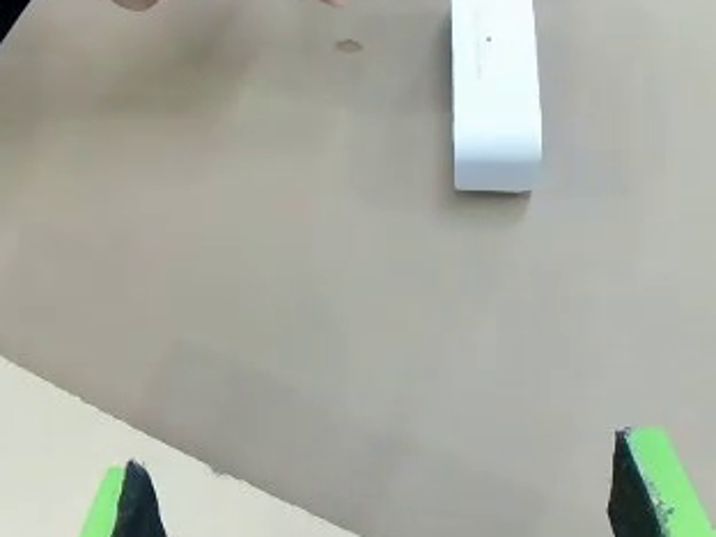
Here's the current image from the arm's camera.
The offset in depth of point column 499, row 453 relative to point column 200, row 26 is -0.096 m.
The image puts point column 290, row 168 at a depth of 0.507 m.
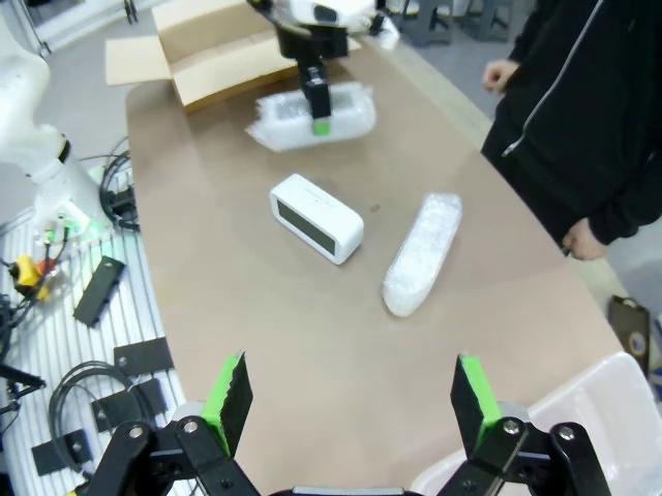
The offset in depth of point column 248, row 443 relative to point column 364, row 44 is -0.405 m.
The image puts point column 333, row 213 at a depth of 0.484 m.
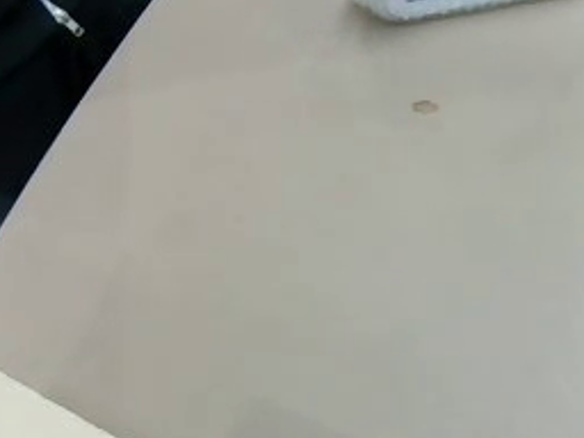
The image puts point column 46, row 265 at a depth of 0.554 m.
